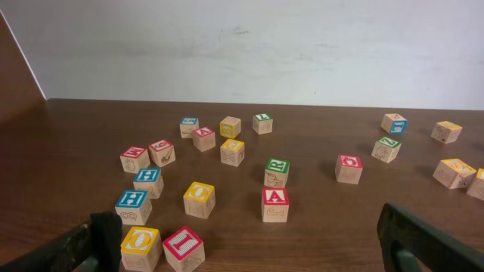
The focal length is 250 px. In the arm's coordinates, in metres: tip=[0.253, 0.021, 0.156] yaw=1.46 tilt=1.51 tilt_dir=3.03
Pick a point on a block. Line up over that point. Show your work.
Block: pixel (184, 244)
Spot straight below the gripper: below the picture
Gap right in the picture ≈ -0.055 m
Gap up in the picture ≈ 0.091 m
Picture right, in the arm's axes = (cos(yaw), sin(yaw)) = (cos(1.46), sin(1.46)) = (0.111, 0.994)
Picture up, in the arm's axes = (-sin(yaw), cos(yaw)) = (-0.994, 0.111)
Move = gap right × picture right + gap up × picture up = -0.055 × (0.111, 0.994) + 0.091 × (-0.994, 0.111) = (-0.097, -0.045) m
Goal = tip + move = (0.253, 0.021) + (-0.097, -0.045) = (0.156, -0.024) m
Distance to move = √((-0.097)² + (-0.045)²) = 0.107 m
Lined up to begin with (within 0.02 m)? 0.107 ≥ 0.02, so no
